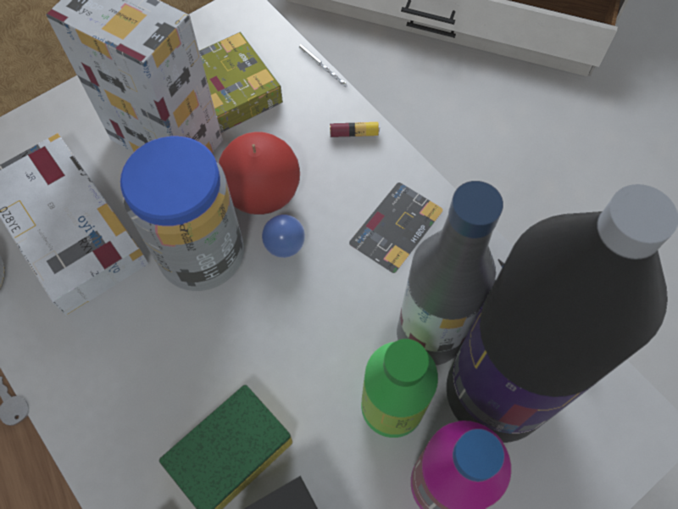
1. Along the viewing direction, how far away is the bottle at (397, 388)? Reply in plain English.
That's 467 mm.
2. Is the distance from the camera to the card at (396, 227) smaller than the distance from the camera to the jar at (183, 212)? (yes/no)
No.
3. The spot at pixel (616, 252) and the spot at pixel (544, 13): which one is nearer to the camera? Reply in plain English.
That's the spot at pixel (616, 252).
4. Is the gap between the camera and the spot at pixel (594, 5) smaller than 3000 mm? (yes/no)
Yes.
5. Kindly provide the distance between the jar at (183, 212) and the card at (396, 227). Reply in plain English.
Approximately 226 mm.
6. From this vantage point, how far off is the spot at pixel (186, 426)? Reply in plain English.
Its depth is about 568 mm.
